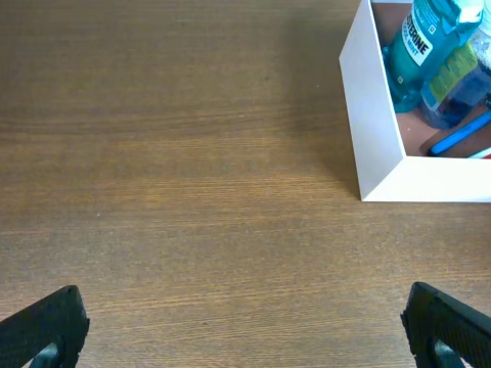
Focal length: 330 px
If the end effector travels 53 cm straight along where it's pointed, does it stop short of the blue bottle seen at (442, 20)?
no
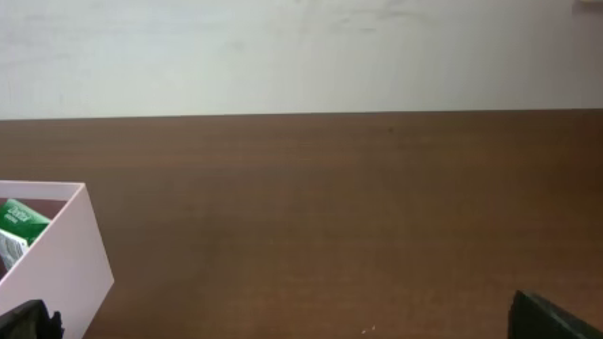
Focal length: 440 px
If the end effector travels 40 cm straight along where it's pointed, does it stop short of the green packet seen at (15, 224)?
no
